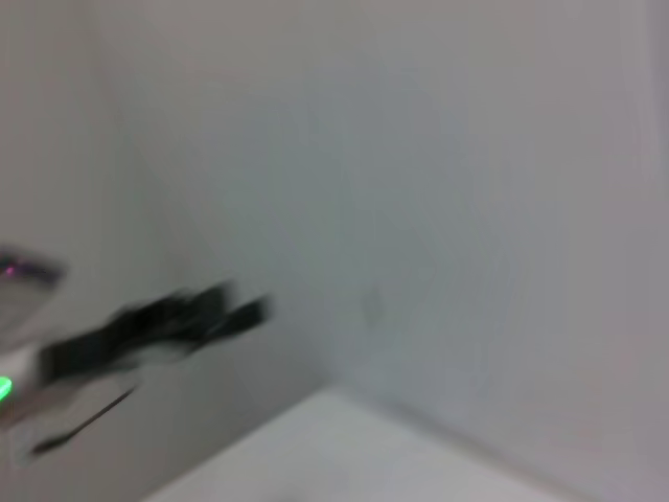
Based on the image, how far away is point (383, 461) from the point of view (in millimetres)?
721

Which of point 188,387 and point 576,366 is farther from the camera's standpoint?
point 188,387

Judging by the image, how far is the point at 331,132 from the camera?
69.3cm

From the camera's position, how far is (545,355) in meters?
0.558

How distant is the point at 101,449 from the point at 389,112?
2.726 feet

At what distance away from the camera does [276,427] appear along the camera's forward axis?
0.882 m

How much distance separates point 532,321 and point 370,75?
27.6 centimetres

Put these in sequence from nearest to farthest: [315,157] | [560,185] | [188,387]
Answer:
[560,185]
[315,157]
[188,387]

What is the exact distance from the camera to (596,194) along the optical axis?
468mm

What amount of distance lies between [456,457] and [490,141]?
35.0 cm

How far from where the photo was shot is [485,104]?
0.519m

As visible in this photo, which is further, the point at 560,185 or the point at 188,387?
the point at 188,387

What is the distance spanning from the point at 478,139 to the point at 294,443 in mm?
481

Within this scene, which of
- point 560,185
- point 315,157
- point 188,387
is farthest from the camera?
point 188,387

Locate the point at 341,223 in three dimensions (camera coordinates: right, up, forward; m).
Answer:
(-0.001, 0.034, 0.736)

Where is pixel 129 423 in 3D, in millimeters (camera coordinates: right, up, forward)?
(-379, -304, 1137)

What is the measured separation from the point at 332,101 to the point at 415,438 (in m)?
0.397

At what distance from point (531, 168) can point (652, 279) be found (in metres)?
0.122

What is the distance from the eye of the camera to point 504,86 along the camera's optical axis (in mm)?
499

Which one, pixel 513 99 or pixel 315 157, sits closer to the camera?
pixel 513 99

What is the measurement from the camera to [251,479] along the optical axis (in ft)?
2.543

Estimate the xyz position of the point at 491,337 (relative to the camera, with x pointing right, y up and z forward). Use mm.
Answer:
(142, -81, 602)

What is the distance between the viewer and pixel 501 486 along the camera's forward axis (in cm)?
61.9
